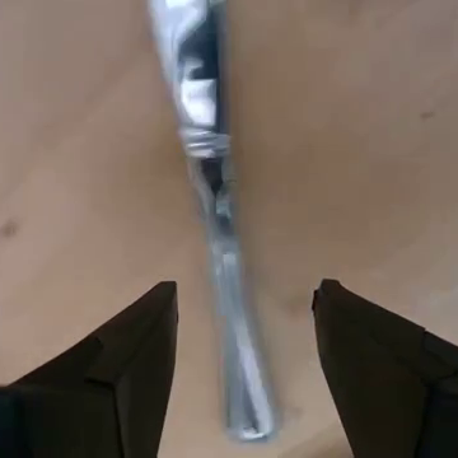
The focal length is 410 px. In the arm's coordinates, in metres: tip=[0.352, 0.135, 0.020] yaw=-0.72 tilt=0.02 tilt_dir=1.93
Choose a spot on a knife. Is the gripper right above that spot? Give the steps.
Knife: pixel (213, 202)
Where the gripper would land: (242, 268)
Error right in the picture: about -0.010 m
Error up in the picture: about 0.022 m
Picture right, in the arm's axes = (cos(yaw), sin(yaw)) = (cos(-0.72), sin(-0.72)) = (0.752, -0.659)
Picture up, in the arm's axes = (-sin(yaw), cos(yaw)) = (0.659, 0.752)
Move = error right * picture right + error up * picture up = -0.010 * (0.752, -0.659) + 0.022 * (0.659, 0.752) = (0.007, 0.023) m
Target = tip + move = (0.352, 0.135) + (0.007, 0.023) = (0.359, 0.158) m
Length of the move = sqrt(0.007^2 + 0.023^2) = 0.024 m
Lined up (within 0.02 m)? 0.024 >= 0.02, so no
